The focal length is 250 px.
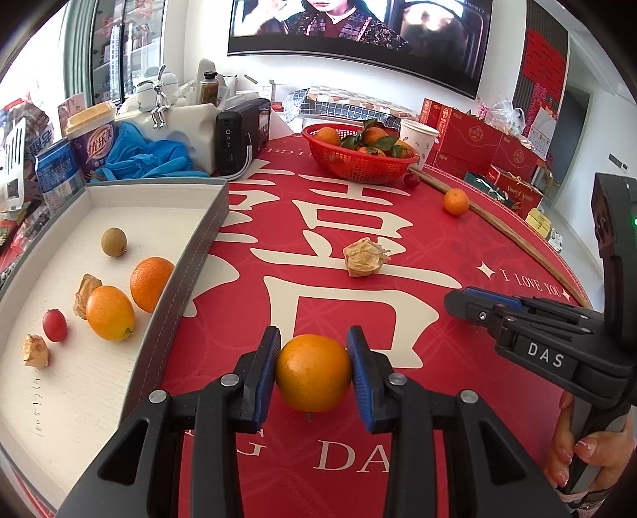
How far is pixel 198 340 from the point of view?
0.449ft

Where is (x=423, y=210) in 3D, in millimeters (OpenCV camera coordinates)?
(142, -79, 284)

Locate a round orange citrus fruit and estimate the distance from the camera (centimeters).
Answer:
(313,372), 9.1 centimeters

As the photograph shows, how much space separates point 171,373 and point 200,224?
4.01 inches

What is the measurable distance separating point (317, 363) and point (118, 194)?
283 millimetres

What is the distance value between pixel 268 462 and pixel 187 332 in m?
0.093

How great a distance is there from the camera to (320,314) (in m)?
0.162

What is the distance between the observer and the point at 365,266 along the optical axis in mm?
172

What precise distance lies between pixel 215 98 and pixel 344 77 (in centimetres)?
167.0

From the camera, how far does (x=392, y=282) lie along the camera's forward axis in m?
0.189

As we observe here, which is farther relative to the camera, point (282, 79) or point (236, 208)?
point (282, 79)

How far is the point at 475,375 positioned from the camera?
13.5 cm

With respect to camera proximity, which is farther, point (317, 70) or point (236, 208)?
point (317, 70)

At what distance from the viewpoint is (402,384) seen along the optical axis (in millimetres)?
73

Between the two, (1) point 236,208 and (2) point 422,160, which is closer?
(1) point 236,208

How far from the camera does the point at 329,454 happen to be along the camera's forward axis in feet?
0.329

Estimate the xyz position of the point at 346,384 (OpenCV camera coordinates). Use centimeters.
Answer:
(1.4, 4.8, 9.6)

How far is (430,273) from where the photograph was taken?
0.663 feet
